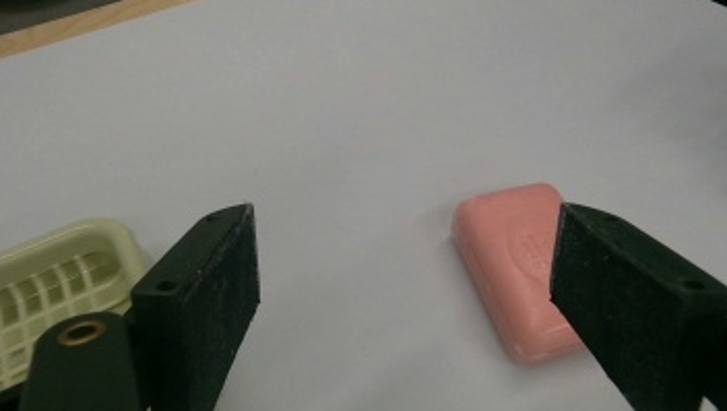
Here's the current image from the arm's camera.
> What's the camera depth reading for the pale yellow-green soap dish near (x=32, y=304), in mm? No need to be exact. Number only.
187
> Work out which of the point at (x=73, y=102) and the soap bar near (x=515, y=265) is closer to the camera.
soap bar near (x=515, y=265)
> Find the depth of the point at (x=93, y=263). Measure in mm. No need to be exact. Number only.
195
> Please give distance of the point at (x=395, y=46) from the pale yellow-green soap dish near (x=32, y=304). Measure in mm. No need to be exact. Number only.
270
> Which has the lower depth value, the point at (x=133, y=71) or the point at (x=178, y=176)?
point at (x=178, y=176)
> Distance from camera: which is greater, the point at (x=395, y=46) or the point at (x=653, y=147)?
point at (x=395, y=46)
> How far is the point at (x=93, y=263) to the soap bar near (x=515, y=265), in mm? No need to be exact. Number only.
183
